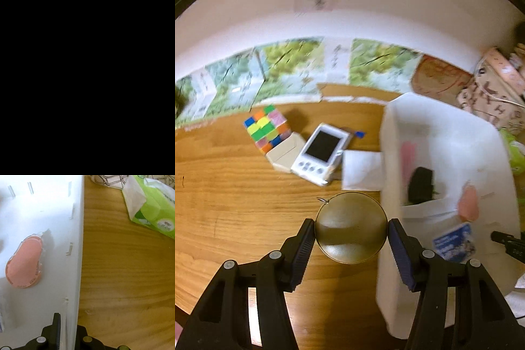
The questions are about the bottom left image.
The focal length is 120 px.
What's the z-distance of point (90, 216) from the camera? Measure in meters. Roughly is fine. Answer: 0.18 meters.
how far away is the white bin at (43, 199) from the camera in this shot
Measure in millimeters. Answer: The white bin at (43, 199) sits about 186 millimeters away.
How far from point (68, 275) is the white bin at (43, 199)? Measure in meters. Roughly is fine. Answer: About 0.15 meters, straight-line.
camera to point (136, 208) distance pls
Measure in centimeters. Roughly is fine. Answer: It's 18 centimeters away.
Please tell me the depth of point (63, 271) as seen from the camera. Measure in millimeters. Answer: I'd estimate 156 millimeters.
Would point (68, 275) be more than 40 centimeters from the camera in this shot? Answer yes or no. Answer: no
